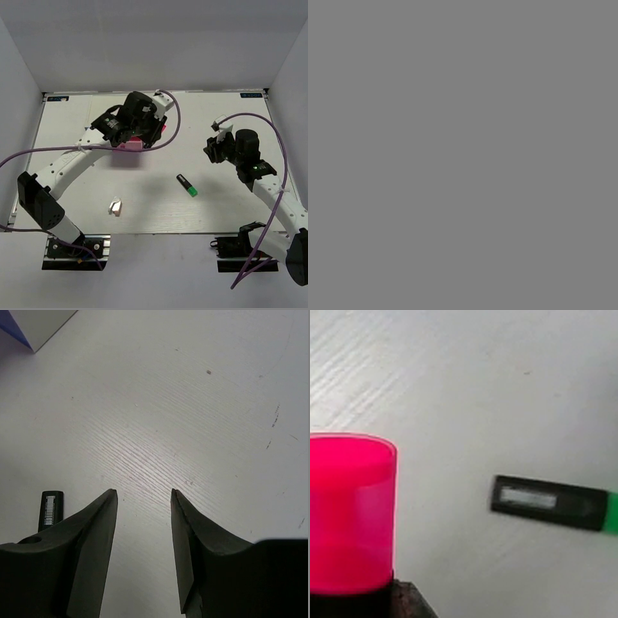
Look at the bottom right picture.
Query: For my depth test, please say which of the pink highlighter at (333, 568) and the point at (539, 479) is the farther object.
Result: point at (539, 479)
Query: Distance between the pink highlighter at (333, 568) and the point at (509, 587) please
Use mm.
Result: 279
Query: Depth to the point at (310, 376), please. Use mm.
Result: 382
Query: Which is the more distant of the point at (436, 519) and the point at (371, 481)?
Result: point at (436, 519)
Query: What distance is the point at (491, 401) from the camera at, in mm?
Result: 401
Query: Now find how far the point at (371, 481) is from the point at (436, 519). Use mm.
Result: 265
